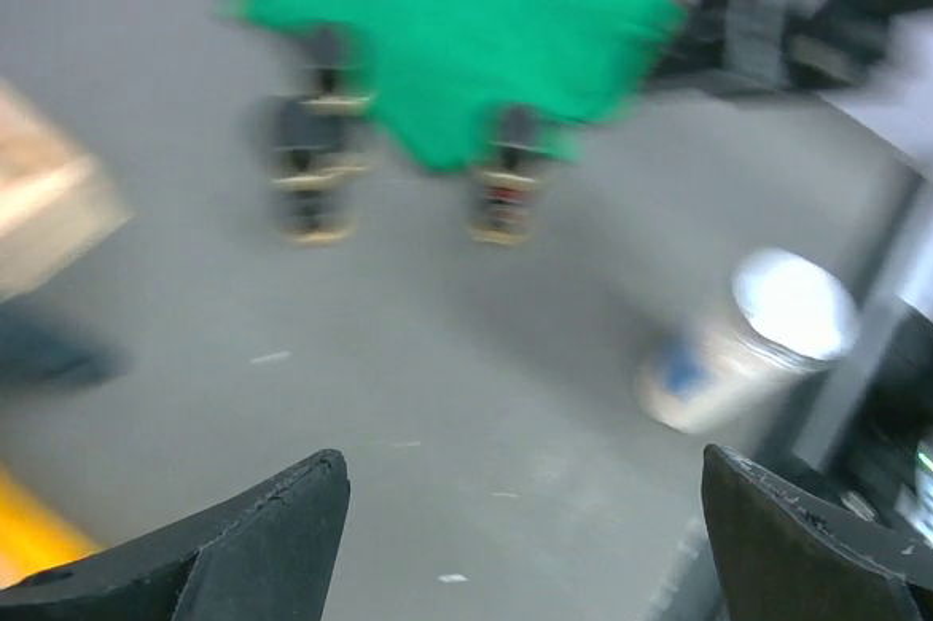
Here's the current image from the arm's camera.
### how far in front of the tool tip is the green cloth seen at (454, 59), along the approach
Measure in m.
0.435 m

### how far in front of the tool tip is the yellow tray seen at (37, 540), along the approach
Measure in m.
0.061 m

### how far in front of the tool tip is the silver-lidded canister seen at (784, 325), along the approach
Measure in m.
0.143 m

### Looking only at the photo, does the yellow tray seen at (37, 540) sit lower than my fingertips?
yes

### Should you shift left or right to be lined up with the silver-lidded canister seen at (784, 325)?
right

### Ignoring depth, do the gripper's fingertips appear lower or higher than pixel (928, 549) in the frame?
higher

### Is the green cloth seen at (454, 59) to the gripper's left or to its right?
left

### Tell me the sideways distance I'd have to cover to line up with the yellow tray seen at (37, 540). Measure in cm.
left 25.3 cm

